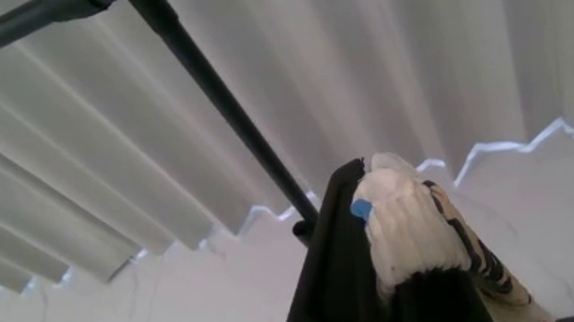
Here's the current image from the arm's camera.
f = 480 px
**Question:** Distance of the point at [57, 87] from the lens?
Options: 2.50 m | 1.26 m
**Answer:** 1.26 m

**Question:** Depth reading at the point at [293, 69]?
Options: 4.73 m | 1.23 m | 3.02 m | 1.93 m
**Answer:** 1.23 m

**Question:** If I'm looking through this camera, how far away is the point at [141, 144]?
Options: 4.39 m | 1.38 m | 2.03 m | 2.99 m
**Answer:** 1.38 m

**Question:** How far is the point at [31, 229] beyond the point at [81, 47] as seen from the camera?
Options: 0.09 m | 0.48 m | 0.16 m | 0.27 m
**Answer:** 0.48 m

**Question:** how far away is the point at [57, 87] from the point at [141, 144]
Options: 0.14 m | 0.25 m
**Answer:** 0.25 m

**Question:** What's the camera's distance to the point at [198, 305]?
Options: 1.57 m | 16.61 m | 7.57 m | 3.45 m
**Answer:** 1.57 m

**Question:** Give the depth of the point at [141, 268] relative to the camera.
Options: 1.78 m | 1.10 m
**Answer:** 1.78 m

